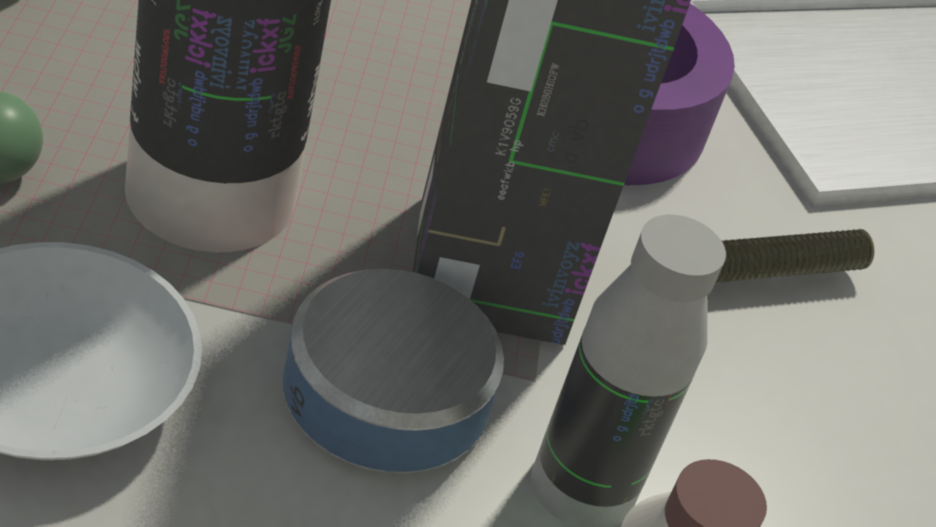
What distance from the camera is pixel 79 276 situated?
61.9 centimetres

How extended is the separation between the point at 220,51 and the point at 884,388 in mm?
330

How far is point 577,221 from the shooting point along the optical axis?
619mm

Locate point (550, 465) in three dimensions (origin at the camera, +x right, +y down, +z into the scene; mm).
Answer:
(32, 77, 590)

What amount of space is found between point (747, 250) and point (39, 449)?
32.8 centimetres

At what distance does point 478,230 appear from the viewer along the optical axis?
62.5cm

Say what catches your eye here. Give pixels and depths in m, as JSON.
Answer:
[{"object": "can", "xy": [391, 370], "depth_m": 0.588}]

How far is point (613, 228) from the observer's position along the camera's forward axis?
0.73 metres

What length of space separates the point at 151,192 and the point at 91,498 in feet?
0.48

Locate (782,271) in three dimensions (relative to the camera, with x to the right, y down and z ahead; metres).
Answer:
(0.146, 0.004, 0.713)

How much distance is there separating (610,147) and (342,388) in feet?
0.45

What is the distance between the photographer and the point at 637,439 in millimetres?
562

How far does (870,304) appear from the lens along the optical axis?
73.2 centimetres

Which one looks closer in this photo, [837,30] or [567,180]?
[567,180]

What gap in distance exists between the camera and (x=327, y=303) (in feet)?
1.99

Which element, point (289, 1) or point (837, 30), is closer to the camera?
point (289, 1)

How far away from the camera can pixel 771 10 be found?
35.47 inches

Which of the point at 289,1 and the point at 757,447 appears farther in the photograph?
the point at 757,447
